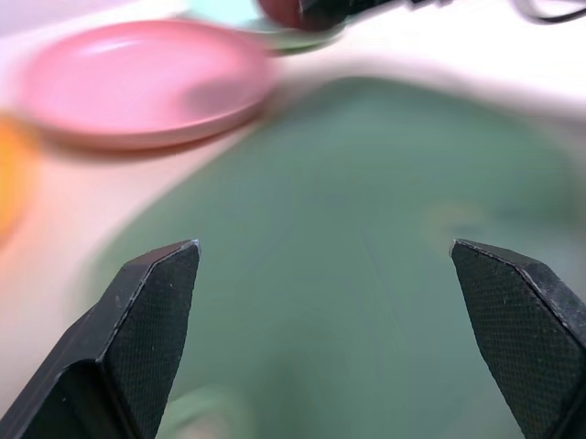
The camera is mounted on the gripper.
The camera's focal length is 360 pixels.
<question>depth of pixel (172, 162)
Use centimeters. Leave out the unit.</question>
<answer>23.9</answer>
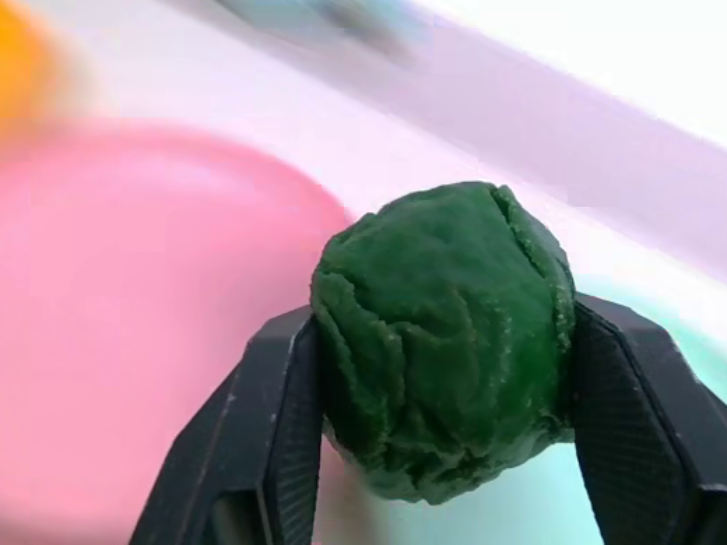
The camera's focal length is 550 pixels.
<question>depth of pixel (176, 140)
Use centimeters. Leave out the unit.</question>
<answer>28.2</answer>
